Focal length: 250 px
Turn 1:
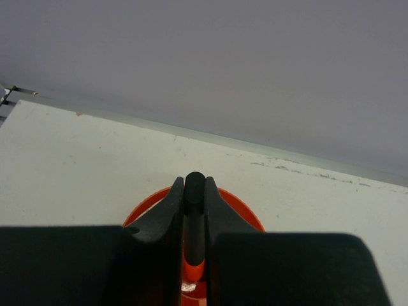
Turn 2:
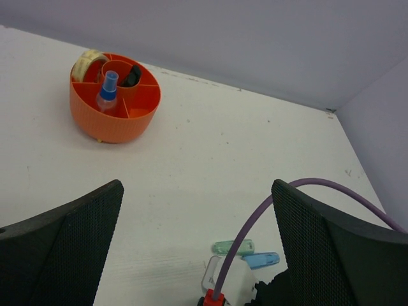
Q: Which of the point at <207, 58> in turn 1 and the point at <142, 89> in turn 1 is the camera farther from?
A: The point at <142, 89> in turn 1.
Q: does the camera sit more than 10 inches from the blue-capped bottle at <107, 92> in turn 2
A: Yes
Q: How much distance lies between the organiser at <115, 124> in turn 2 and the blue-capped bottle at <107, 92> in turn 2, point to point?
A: I get 2.4 inches.
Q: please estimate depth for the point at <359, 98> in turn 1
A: Looks like 12.3 inches.
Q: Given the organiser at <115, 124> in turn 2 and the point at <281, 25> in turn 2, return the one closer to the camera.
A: the organiser at <115, 124> in turn 2
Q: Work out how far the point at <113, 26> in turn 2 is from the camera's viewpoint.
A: Looks like 21.8 inches.
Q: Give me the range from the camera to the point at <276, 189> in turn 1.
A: Estimated at 14.8 inches.
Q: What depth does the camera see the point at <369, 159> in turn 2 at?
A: The depth is 33.4 inches.
